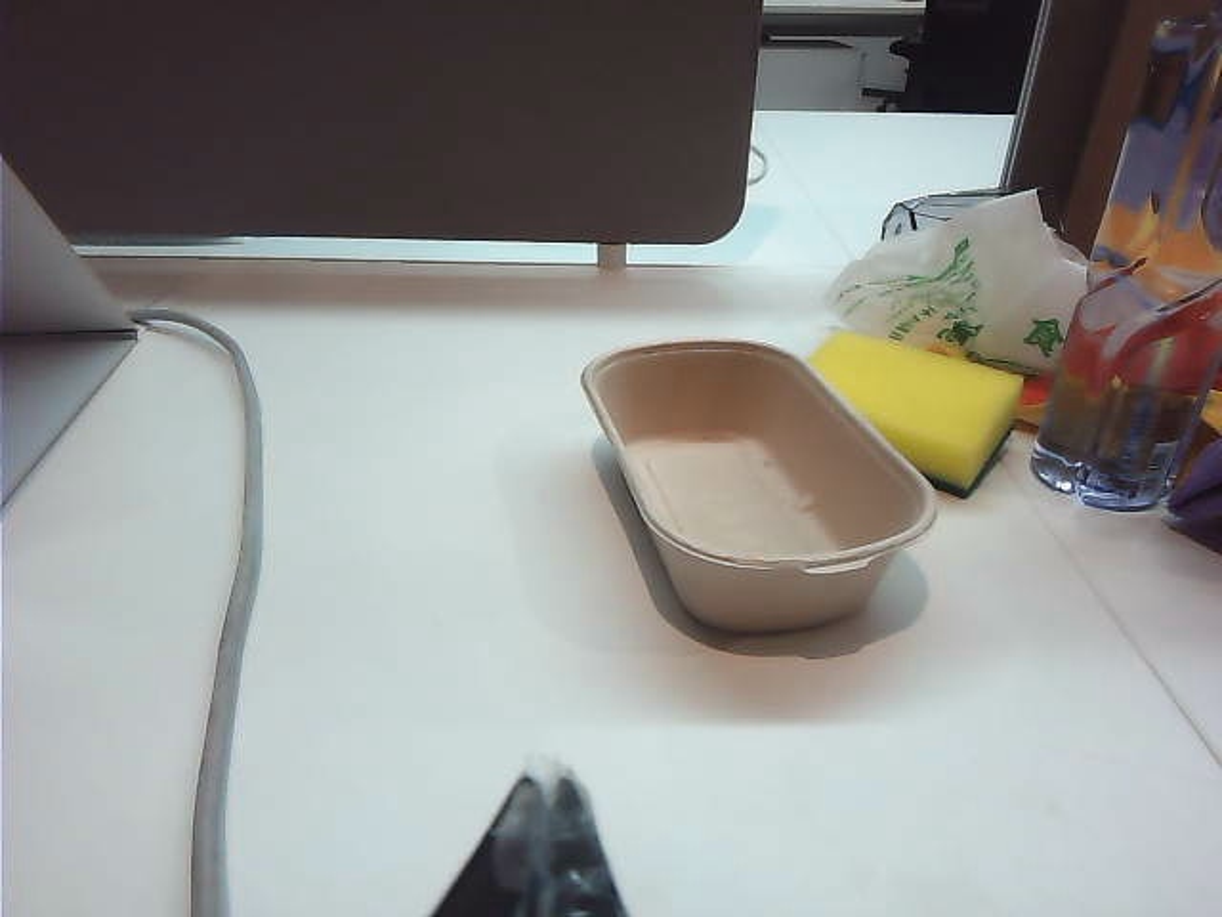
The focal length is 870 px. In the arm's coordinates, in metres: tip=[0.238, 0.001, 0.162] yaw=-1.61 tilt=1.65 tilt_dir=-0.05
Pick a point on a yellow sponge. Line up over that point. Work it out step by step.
Yellow sponge: pixel (944, 409)
Where the gripper would land: below the image
Gap right in the image ≈ 0.155 m
Gap up in the image ≈ 0.316 m
Image right, in the arm's axes = (cos(yaw), sin(yaw)) = (cos(-1.61), sin(-1.61)) = (-0.039, -0.999)
Image up, in the arm's axes = (-sin(yaw), cos(yaw)) = (0.999, -0.039)
Move = gap right * image right + gap up * image up = 0.155 * (-0.039, -0.999) + 0.316 * (0.999, -0.039) = (0.310, -0.167) m
New position = tip + move = (0.238, 0.001) + (0.310, -0.167) = (0.548, -0.166) m
Distance to move = sqrt(0.310^2 + (-0.167)^2) = 0.352 m
Lined up before moving (within 0.02 m)? 0.352 >= 0.02, so no
